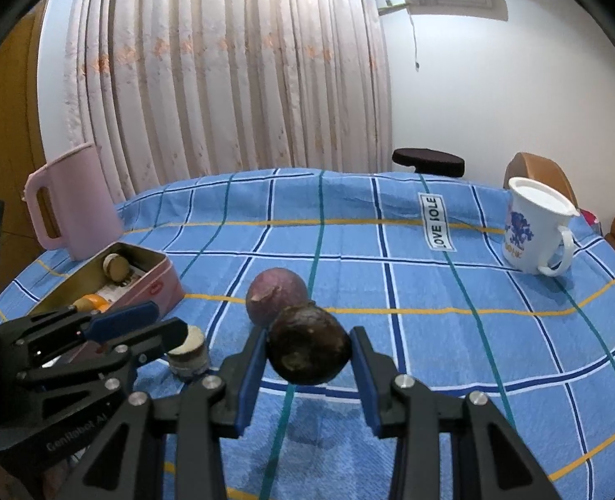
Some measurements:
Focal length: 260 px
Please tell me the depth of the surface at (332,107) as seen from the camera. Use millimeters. approx. 1642 mm
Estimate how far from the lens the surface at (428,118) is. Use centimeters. approx. 199.5 cm
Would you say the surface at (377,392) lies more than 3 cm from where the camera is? yes
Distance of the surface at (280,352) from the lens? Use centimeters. approx. 10.6 cm
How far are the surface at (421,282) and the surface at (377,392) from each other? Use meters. approx. 0.183 m
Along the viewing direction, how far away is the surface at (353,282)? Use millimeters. approx. 240 mm
